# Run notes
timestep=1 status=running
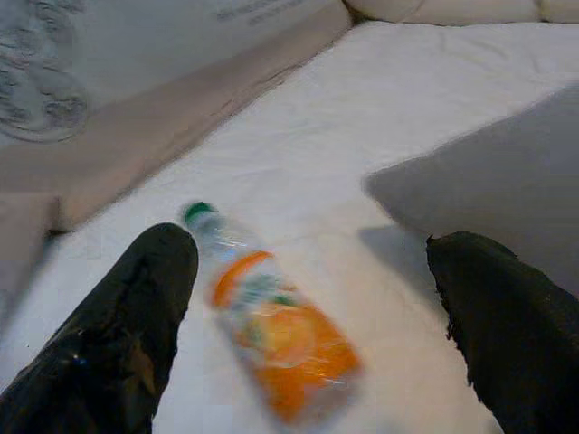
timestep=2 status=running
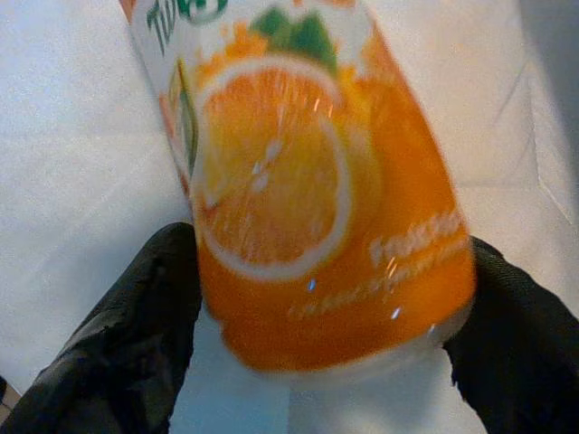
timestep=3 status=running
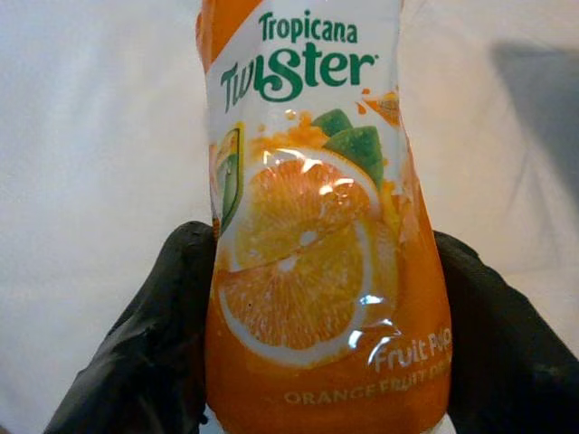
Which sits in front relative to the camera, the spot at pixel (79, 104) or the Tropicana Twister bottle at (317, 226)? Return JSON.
{"estimate": "Tropicana Twister bottle at (317, 226)"}
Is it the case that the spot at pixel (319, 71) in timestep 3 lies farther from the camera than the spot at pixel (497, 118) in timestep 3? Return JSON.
{"estimate": false}
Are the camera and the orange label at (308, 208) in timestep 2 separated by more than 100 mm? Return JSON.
{"estimate": false}
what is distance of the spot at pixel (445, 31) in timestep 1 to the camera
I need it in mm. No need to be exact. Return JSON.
{"estimate_mm": 822}
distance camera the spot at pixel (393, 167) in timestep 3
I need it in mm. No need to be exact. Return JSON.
{"estimate_mm": 67}
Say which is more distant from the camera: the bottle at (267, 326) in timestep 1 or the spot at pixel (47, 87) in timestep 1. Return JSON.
{"estimate": "spot at pixel (47, 87) in timestep 1"}
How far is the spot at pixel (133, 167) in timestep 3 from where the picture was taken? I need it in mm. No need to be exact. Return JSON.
{"estimate_mm": 131}
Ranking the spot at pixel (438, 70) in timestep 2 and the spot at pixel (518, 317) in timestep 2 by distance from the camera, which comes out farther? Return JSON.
{"estimate": "spot at pixel (438, 70) in timestep 2"}
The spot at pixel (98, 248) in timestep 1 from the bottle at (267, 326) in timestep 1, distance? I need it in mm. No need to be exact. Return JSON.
{"estimate_mm": 205}
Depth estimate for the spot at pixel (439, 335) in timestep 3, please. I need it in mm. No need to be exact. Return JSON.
{"estimate_mm": 65}
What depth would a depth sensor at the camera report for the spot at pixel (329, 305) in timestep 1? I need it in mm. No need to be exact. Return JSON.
{"estimate_mm": 272}
